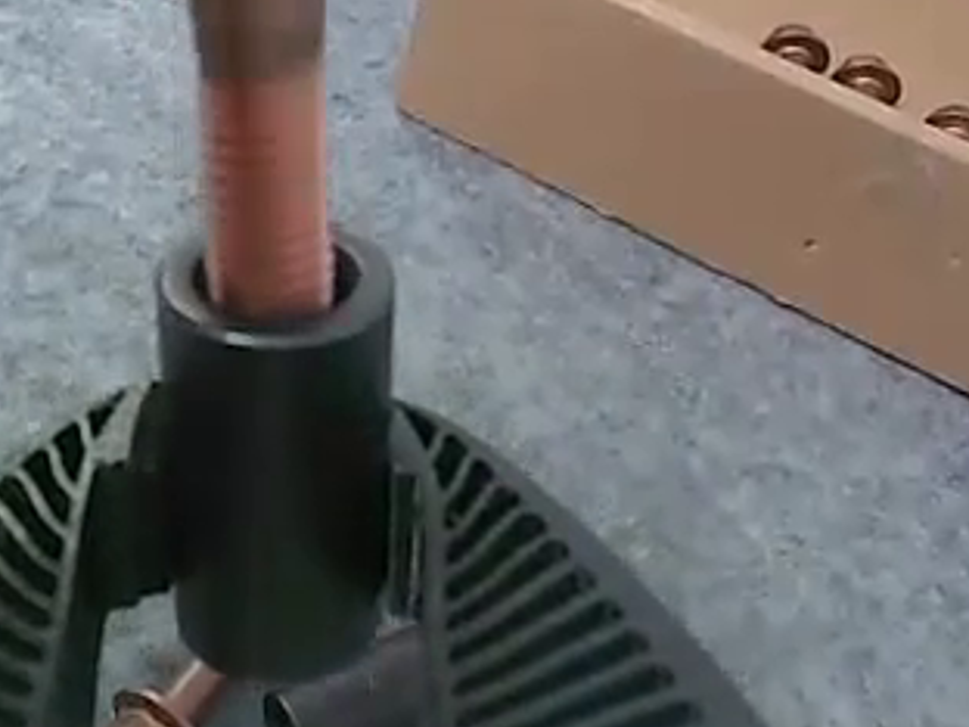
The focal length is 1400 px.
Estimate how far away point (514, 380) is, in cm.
34.1
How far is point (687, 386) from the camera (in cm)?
34.9
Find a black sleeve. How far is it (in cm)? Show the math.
Pixel: (274, 470)
Edges: (128, 457), (389, 462)
Size in pixels = √((389 - 128)² + (462 - 457)²) = 261 px
True size ≈ 2.2 cm
Depth = focal length × true size / size in pixels = 1400 × 2.2 / 261 = 11.8 cm
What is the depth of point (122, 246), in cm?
35.0
